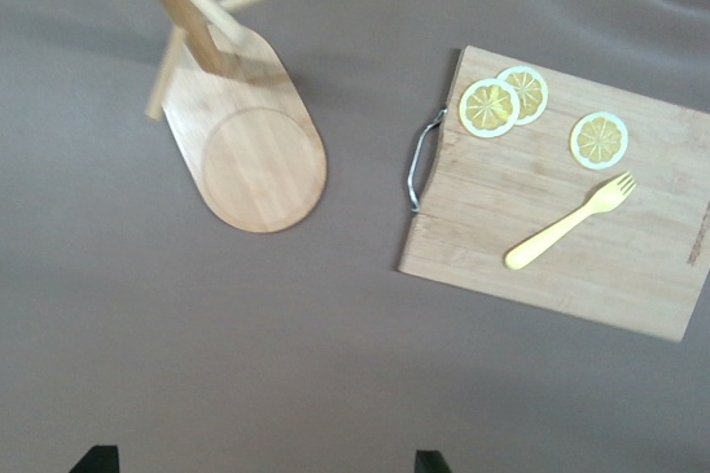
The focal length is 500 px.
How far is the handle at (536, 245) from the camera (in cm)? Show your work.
Actual size ≈ 10.4 cm
Edges: (507, 265), (589, 210)
Size in the image = sqrt((589 - 507)^2 + (265 - 210)^2) = 99 px
Depth = focal length * actual size / size in the image = 500 * 10.4 / 99 = 52.5 cm
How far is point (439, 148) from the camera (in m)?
0.524
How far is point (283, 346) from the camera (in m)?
0.566
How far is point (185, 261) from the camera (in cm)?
54.9
